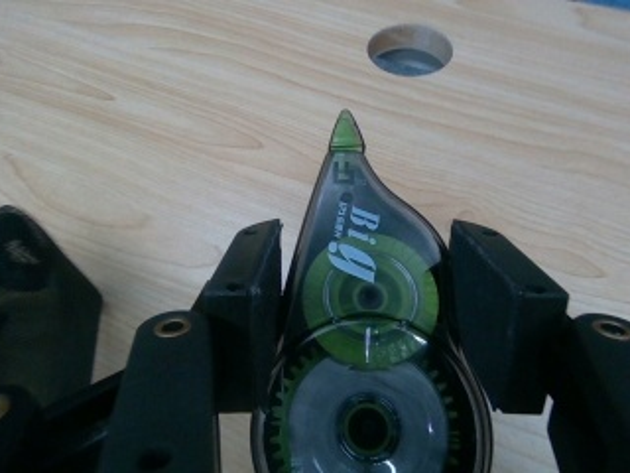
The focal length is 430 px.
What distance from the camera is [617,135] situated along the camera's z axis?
0.679 feet

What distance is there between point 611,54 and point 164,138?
0.832 feet

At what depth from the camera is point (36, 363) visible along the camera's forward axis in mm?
98

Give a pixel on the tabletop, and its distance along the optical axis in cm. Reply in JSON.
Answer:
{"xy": [103, 119], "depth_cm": 23.8}

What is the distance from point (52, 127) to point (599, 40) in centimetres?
31.6

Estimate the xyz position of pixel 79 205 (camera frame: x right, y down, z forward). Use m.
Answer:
(-0.113, -0.015, 0.207)

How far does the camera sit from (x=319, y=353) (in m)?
0.079

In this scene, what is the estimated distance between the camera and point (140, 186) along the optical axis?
21.0 centimetres

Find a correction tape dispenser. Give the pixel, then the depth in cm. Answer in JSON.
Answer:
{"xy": [369, 326], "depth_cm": 8.0}

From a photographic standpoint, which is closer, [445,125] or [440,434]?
[440,434]

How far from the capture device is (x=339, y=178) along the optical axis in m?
0.094

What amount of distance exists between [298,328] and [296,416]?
0.016 meters

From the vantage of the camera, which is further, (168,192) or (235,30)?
(235,30)

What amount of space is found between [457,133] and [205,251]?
13.6 cm

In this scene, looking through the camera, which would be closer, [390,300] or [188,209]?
[390,300]

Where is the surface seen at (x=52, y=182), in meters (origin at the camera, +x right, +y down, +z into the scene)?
(-0.132, -0.027, 0.216)

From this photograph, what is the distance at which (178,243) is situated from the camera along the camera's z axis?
192mm

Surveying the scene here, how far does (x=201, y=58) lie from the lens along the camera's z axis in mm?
261

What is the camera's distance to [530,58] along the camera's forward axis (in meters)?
0.241
